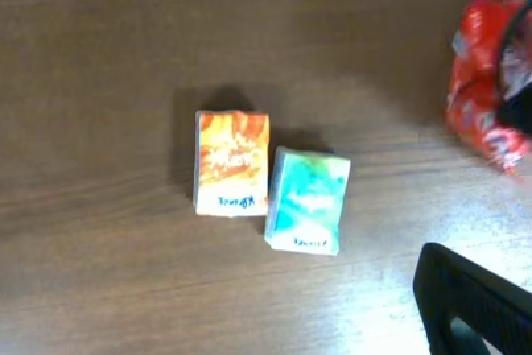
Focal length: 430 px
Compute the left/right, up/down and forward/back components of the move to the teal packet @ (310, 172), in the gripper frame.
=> It's 2.9 inches to the right, 4.0 inches down and 7.6 inches forward.
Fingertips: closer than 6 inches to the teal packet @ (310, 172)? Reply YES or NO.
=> NO
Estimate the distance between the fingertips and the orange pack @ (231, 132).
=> About 8.4 inches straight-line.
